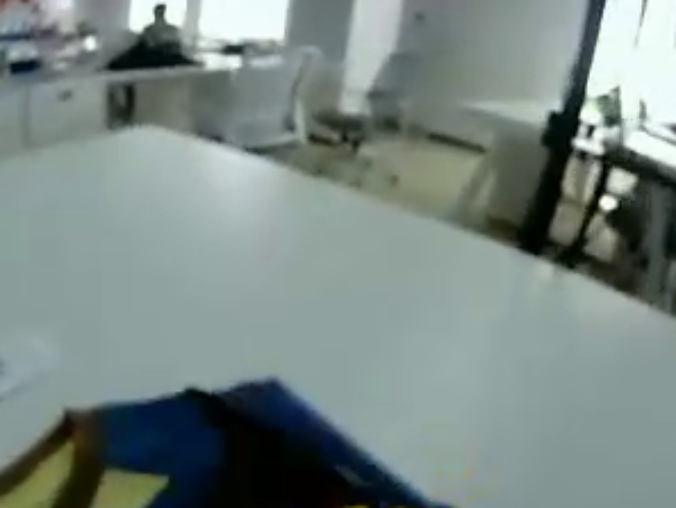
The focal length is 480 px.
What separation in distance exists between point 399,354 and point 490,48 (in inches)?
174.34

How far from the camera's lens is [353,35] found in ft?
12.713

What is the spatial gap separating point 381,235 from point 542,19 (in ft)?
13.843

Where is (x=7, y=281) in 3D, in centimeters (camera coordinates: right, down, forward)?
(-29.3, 1.5, 35.6)

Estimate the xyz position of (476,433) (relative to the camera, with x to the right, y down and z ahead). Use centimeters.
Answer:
(8.0, 10.4, 26.0)

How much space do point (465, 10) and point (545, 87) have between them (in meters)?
1.057

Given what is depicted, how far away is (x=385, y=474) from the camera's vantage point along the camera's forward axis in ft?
0.734

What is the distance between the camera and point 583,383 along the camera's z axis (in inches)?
12.11

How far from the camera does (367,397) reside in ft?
0.924

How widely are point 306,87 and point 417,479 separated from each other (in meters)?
2.412

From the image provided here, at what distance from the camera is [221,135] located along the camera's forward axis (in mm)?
2176

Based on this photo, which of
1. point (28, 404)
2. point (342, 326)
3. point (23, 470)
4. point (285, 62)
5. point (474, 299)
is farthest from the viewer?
point (285, 62)

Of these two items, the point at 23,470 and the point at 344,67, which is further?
the point at 344,67

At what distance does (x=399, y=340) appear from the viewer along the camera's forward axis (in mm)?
339

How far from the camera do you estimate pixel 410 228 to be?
53.8cm

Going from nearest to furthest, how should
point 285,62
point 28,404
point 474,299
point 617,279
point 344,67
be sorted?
point 28,404, point 474,299, point 617,279, point 285,62, point 344,67

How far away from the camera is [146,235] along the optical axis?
0.456 metres

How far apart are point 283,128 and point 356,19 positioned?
1.987 m

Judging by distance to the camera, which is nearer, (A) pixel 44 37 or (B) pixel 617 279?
(B) pixel 617 279

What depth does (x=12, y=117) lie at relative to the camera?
1.662 m

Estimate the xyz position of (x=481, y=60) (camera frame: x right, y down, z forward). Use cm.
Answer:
(129.1, -183.4, 413.0)

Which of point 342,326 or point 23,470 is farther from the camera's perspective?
point 342,326

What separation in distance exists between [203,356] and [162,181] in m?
0.380
